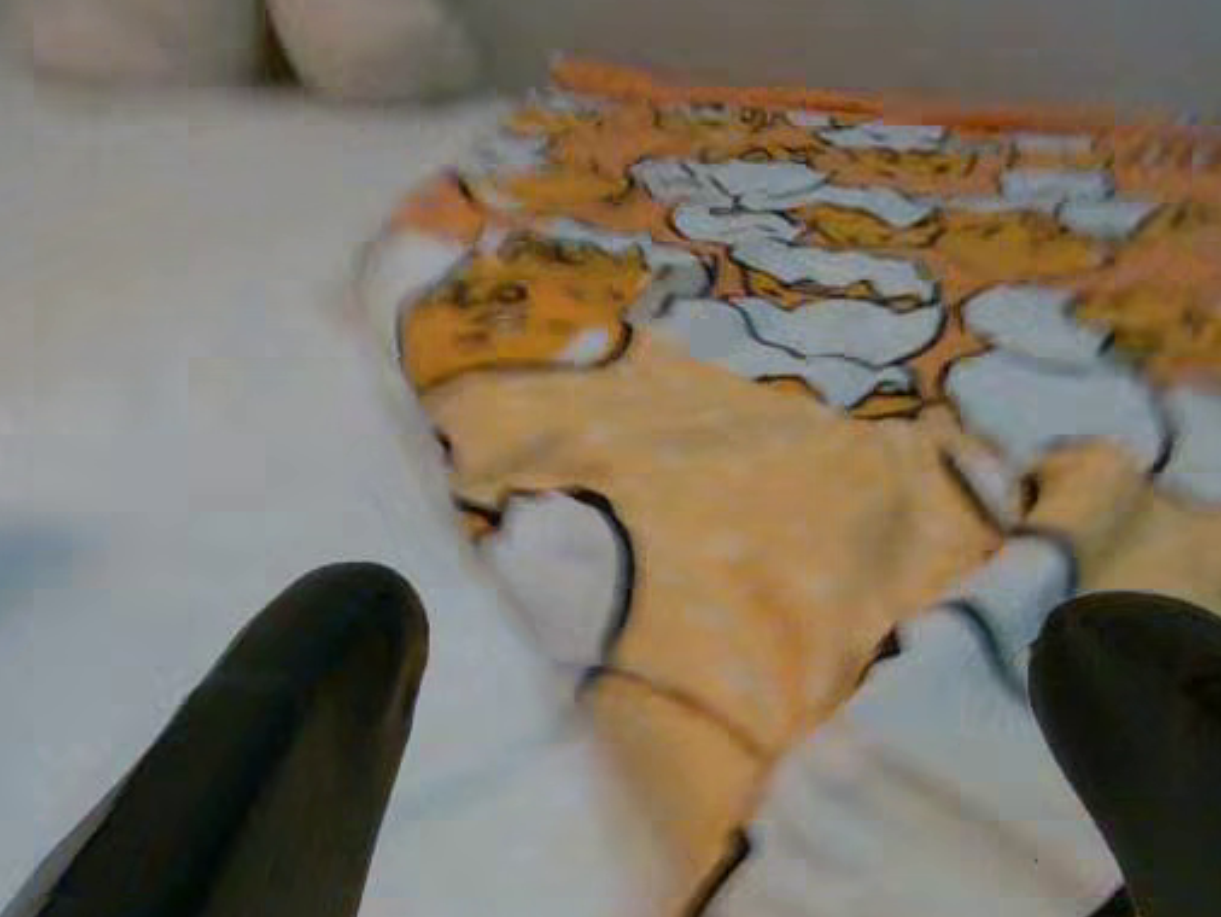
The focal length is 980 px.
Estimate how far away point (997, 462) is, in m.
0.426
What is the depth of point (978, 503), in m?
0.355
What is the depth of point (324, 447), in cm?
42.2
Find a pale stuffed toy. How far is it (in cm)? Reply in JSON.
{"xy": [370, 37], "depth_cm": 94.8}
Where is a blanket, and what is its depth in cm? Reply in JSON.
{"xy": [922, 331], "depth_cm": 54.9}
